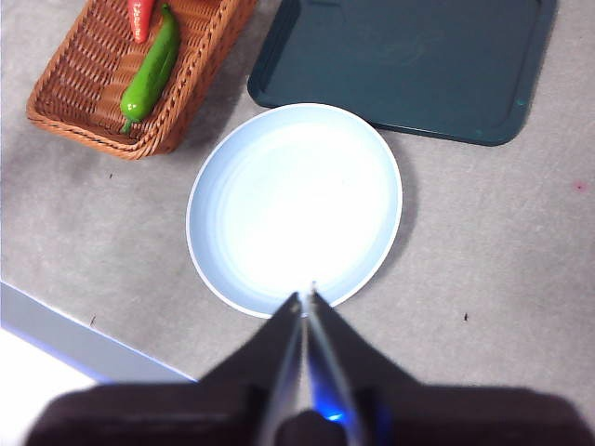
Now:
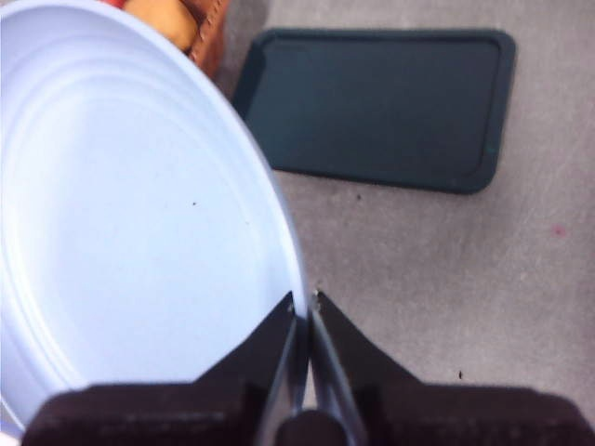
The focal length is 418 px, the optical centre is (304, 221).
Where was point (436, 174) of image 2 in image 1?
[462, 124]
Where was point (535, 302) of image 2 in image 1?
[548, 253]
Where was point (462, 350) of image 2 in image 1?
[470, 294]
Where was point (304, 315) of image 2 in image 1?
moved
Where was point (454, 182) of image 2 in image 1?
[479, 133]
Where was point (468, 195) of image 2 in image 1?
[492, 146]
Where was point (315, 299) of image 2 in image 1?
on the gripper
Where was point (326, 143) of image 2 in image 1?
[355, 89]
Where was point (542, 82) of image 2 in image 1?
[579, 38]
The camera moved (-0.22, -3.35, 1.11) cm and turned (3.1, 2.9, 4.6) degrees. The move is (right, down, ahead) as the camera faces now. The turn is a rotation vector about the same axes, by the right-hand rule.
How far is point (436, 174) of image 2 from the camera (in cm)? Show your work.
Same point in image 1: (462, 124)
Lens distortion: small
Corrected for the turn = (462, 124) rotated by (-3.1, -2.9, -4.6) degrees = (430, 138)
Parallax in y = 138 - 174 = -36 px
Pixels from centre = 138 - 221 = -83 px
Depth = (focal length * move down - pixels from centre * move ahead) / parallax = (418 * (-3.35) - (-83) * 1.11) / (-36) = (-1400.3 - (-92.13)) / (-36) = -1308.17 / (-36) = 36.3 cm
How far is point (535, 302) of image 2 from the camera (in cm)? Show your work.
Same point in image 1: (548, 253)
Lens distortion: small
Corrected for the turn = (548, 253) rotated by (-3.1, -2.9, -4.6) degrees = (524, 256)
Parallax in y = 256 - 302 = -46 px
Pixels from centre = 256 - 221 = 35 px
Depth = (focal length * move down - pixels from centre * move ahead) / parallax = (418 * (-3.35) - 35 * 1.11) / (-46) = (-1400.3 - 38.85) / (-46) = -1439.15 / (-46) = 31.3 cm
